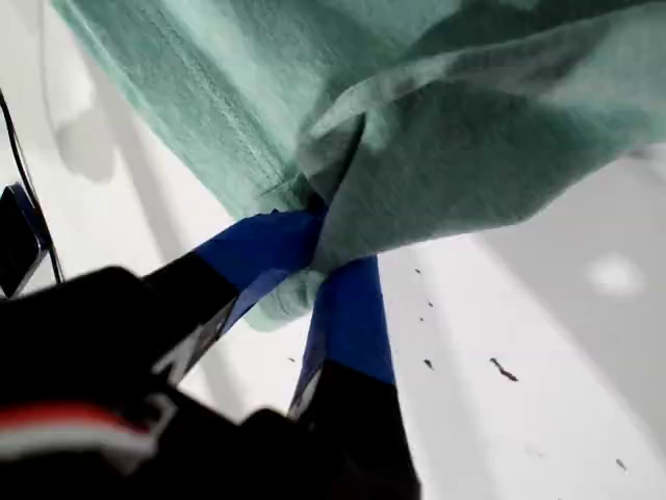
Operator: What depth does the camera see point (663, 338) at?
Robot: 14.3 cm
